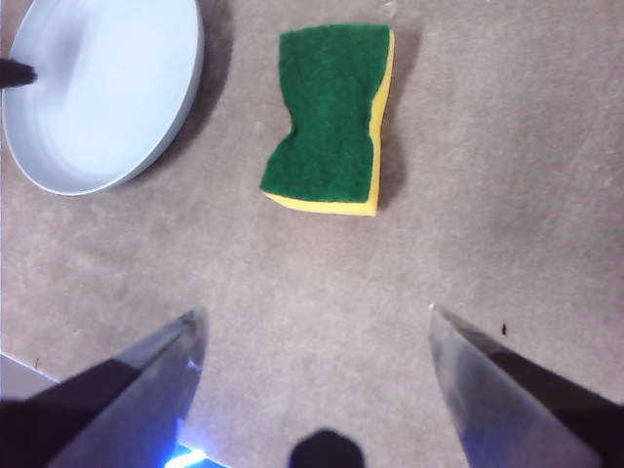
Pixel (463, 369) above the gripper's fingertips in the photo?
No.
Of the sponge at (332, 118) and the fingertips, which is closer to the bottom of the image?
The fingertips.
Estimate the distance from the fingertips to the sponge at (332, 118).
13.7 cm.
